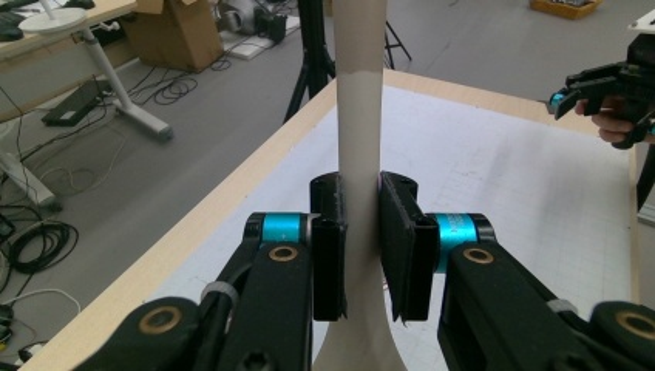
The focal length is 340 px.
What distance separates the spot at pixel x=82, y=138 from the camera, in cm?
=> Roughly 175.3 centimetres.
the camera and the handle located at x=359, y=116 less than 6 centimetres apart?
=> Nope.
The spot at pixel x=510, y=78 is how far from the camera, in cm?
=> Roughly 192.9 centimetres.
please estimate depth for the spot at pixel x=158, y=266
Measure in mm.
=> Roughly 459 millimetres.
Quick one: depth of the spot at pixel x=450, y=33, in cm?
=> Roughly 238.9 centimetres.
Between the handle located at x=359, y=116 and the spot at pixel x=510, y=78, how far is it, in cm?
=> Roughly 219.8 centimetres.
